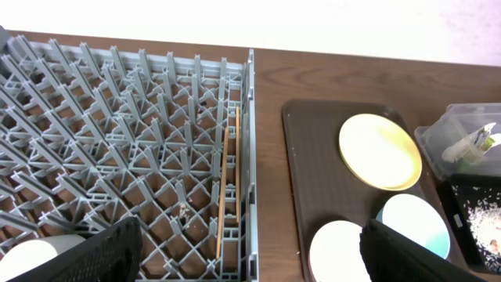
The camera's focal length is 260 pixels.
If we only count the gripper's forward direction, how far is the thin stick located at (227,131) from the fingertips? No need to be exact.

15 inches forward.

Give the end-effector-frame move to the white bowl located at (337,262), all three parts. No need to be exact.

I'd say 6 inches to the right, 12 inches down and 9 inches forward.

Could you tell me how far to the left or right the thin stick located at (227,131) is from the fingers? No need to be exact.

It's 2 inches to the left.

How far would the fingers have to move in a straight line to touch the grey rack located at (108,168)? No need to be exact.

My estimate: 17 inches.

